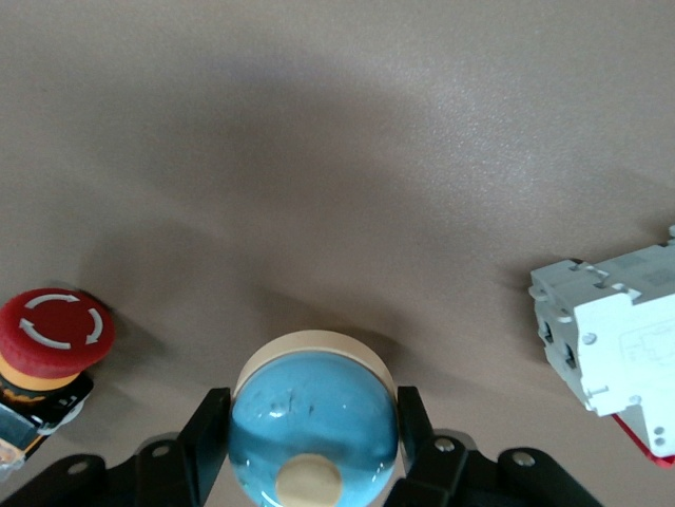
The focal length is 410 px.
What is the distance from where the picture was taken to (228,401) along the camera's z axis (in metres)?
0.149

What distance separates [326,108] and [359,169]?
2.4cm

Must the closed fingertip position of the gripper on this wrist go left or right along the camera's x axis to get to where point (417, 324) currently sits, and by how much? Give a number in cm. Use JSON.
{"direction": "right", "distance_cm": 4.2}

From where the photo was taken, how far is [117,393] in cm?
18.3

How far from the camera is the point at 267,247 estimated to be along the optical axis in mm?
159

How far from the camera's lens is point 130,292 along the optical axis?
0.550 ft

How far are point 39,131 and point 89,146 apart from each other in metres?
0.019

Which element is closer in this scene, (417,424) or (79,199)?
(417,424)

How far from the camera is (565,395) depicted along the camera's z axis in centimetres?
17.2

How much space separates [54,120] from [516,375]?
0.206 metres

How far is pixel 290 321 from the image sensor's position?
0.552 ft

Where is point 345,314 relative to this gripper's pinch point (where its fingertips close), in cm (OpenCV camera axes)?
(1.3, -3.6, 0.2)

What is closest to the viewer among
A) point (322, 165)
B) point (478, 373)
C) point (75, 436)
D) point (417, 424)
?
point (417, 424)

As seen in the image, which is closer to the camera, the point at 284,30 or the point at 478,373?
the point at 284,30

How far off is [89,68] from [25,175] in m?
0.049

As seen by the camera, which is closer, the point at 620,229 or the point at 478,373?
the point at 620,229

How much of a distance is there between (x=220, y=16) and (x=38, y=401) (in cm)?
16.1

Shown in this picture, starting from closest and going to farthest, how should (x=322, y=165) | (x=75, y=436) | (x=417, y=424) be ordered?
(x=417, y=424)
(x=322, y=165)
(x=75, y=436)

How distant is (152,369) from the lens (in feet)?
0.584

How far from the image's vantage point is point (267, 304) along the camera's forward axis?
0.546 feet

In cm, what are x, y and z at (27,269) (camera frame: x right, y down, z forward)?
(-12.9, 0.6, 16.7)

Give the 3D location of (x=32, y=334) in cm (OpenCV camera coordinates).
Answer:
(-10.9, 2.8, 14.3)

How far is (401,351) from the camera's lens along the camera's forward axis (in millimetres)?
170

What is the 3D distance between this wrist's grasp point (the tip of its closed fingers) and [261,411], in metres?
0.040

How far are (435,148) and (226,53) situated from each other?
7.9cm

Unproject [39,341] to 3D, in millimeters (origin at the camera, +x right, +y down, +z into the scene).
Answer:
(-106, 30, 142)

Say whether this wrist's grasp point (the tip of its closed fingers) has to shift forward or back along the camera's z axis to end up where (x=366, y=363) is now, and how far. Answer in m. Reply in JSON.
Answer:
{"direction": "back", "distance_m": 0.021}
